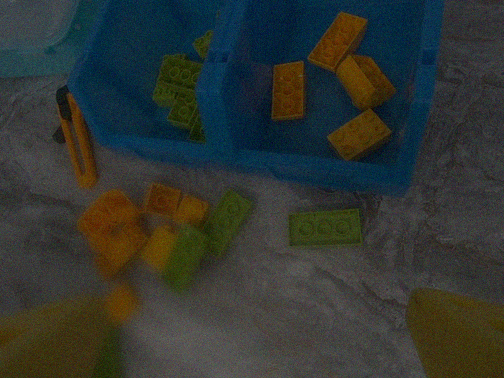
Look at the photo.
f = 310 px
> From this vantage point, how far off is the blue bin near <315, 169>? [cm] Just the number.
24.8
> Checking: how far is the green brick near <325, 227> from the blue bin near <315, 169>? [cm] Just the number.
6.0
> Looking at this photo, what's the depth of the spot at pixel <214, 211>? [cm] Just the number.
31.1
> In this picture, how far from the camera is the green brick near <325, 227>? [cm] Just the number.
27.7
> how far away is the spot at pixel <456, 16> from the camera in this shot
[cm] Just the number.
30.9
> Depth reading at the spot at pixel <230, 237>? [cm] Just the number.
29.7
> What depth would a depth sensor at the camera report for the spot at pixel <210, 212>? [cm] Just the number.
32.8
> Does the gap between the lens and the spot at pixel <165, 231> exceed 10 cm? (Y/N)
Y
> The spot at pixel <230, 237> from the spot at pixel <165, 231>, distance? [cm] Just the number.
7.2
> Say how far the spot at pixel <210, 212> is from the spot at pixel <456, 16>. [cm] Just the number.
32.2
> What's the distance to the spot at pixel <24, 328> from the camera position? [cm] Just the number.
7.0
